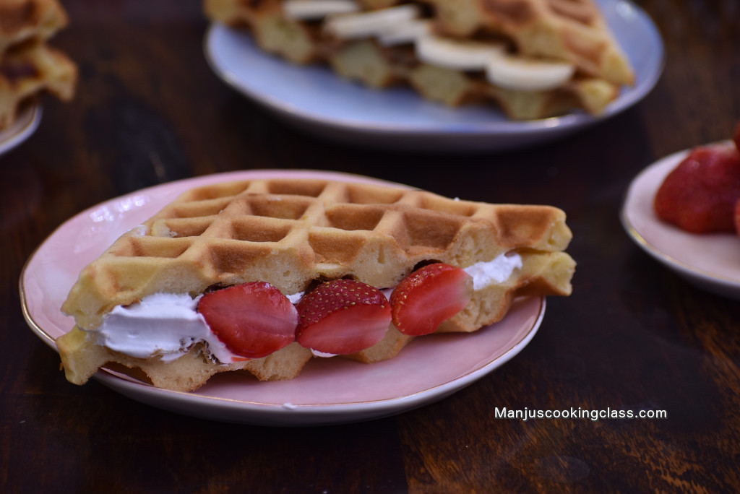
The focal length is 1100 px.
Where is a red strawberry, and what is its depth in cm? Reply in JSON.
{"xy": [250, 318], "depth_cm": 34.8}
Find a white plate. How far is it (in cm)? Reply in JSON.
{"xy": [238, 388], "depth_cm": 35.2}
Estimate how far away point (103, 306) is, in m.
0.338
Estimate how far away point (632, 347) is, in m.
0.404
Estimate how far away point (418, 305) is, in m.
0.364
